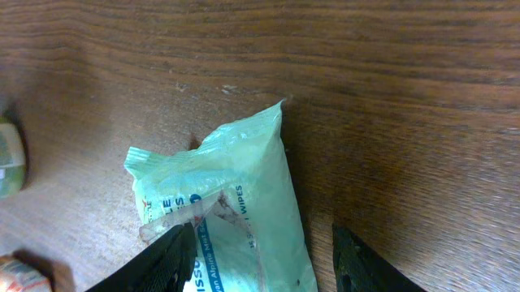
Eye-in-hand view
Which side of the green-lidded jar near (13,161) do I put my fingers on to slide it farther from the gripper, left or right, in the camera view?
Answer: Right
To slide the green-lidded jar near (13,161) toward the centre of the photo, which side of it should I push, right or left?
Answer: Left
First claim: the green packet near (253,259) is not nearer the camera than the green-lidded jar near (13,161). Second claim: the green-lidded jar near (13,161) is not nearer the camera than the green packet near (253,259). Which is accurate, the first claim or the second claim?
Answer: The second claim
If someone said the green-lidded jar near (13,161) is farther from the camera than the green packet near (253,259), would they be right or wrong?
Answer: Right
